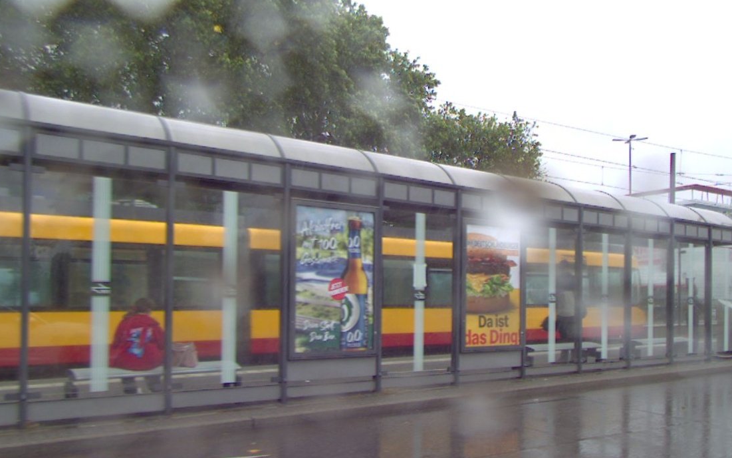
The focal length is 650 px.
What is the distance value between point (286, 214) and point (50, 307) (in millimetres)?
6856

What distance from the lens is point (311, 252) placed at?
26.3ft

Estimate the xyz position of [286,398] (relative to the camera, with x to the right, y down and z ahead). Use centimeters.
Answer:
(-96, 195, 772)

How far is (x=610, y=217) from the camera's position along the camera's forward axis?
11530mm

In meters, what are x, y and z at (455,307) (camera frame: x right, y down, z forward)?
(1.26, 1.06, 9.22)

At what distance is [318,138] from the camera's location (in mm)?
8494

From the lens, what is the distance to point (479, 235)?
961 cm

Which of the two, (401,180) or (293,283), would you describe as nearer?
(293,283)

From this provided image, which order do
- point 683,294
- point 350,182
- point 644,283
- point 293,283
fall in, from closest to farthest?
point 293,283
point 350,182
point 644,283
point 683,294

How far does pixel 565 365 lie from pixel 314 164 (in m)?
5.58

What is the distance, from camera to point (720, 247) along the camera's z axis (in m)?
13.7

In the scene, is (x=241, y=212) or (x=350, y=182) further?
(x=241, y=212)

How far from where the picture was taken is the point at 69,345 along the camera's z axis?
12.4 metres

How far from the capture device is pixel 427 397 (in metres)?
8.04

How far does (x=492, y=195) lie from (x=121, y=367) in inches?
225

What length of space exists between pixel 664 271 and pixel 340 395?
7.66 metres

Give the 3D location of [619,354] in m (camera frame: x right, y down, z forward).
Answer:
(4.52, 2.15, 11.52)

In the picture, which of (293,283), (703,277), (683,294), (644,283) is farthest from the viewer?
(683,294)

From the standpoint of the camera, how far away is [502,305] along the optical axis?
981cm

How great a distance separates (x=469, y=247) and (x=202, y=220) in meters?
7.00

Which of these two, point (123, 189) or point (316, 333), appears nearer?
point (316, 333)

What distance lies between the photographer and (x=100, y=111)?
701cm

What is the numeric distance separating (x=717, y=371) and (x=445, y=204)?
615cm
